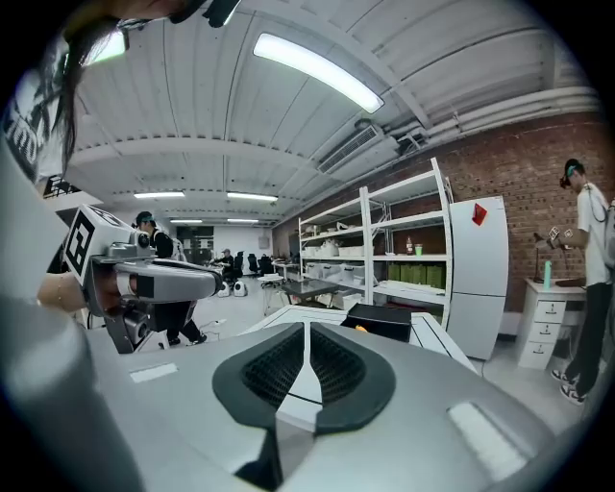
Query: i need the depth for the point at (x=265, y=120)
[metres]
Result: The point at (x=265, y=120) sits 1.63 meters from the camera.
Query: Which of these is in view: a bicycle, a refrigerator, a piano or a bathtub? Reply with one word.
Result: Refrigerator
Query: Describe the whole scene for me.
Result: This is a wide fisheye view of a large indoor workspace with a white ceiling, long bright lights and a pale floor. White shelves holding assorted items stand along the right side near a tall white cabinet-like appliance, and several people are standing or sitting around the room. In the foreground is a grey gripper with a dark, ridged part in the middle, and another device with a black-and-white marker is on the left.
Query: Find the real distance, not the image one, between the point at (x=273, y=303) and the box near (x=387, y=322). [metres]
Result: Between the point at (x=273, y=303) and the box near (x=387, y=322), the distance is 3.13 meters.
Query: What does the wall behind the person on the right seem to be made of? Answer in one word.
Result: Brick
